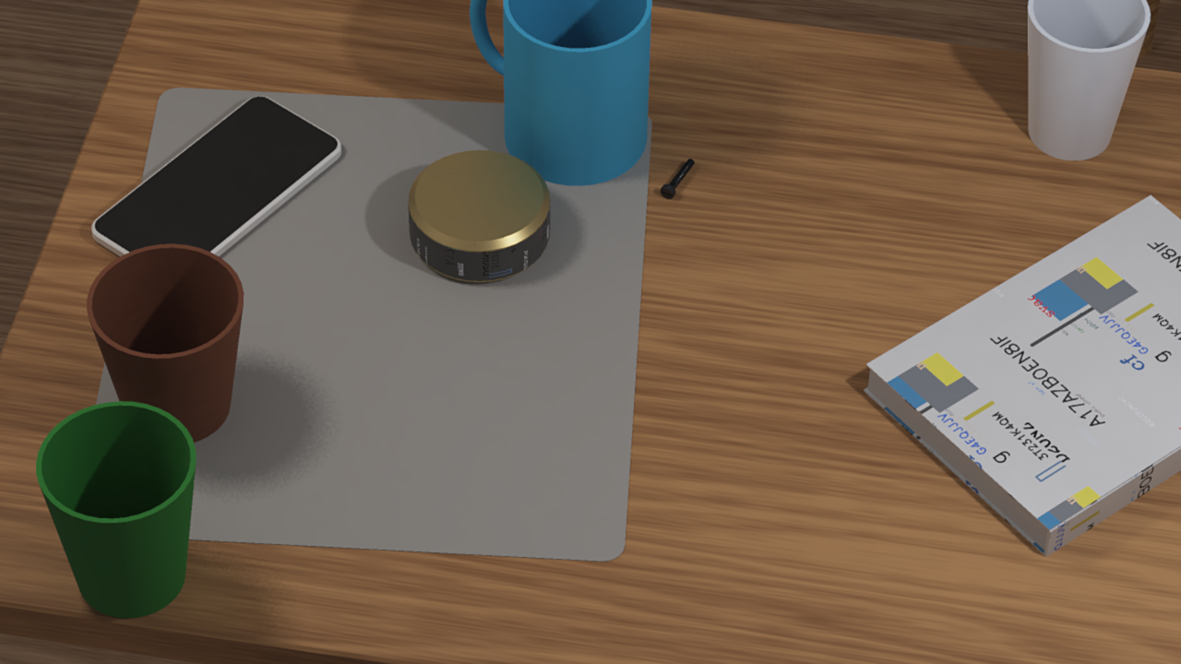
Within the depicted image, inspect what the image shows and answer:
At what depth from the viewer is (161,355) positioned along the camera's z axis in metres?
1.91

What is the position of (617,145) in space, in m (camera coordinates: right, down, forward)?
(0.017, -0.114, 2.110)

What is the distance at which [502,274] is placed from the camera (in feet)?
6.76

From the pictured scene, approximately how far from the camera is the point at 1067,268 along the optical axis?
6.729 ft

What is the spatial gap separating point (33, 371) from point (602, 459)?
338 millimetres

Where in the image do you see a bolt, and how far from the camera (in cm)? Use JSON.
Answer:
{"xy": [676, 180], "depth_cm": 212.1}

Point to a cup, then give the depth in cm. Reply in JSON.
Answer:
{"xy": [171, 320], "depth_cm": 199.4}

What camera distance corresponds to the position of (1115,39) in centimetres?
213.0

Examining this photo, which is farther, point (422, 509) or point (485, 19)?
point (485, 19)

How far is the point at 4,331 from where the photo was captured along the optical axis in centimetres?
297.4

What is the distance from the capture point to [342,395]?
200.6 centimetres

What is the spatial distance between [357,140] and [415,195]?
0.322 feet

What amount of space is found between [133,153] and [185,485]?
0.37 m

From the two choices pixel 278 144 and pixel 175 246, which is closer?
pixel 175 246

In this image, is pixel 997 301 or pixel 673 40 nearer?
pixel 997 301

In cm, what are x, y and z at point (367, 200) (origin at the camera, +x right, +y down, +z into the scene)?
(-13.6, -8.0, 211.4)

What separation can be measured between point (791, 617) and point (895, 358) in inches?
7.30

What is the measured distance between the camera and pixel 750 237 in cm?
209.8

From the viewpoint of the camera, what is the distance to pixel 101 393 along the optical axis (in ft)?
6.58
